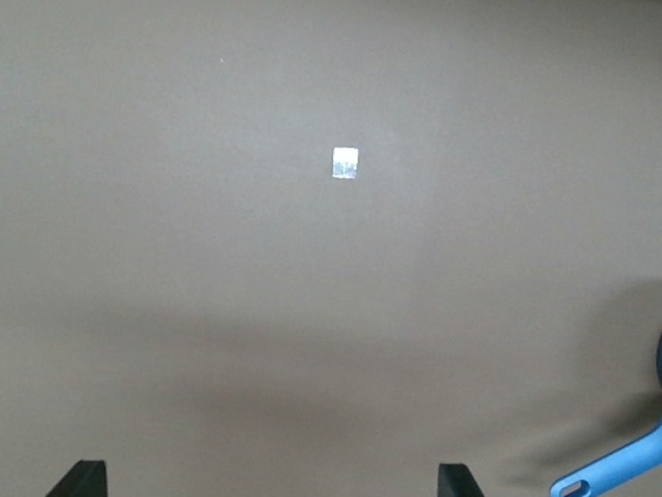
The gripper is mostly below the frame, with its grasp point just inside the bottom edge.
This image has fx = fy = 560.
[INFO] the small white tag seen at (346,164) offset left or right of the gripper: right by 0.047 m
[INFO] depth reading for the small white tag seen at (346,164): 0.572 m
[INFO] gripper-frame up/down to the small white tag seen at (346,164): up by 0.124 m
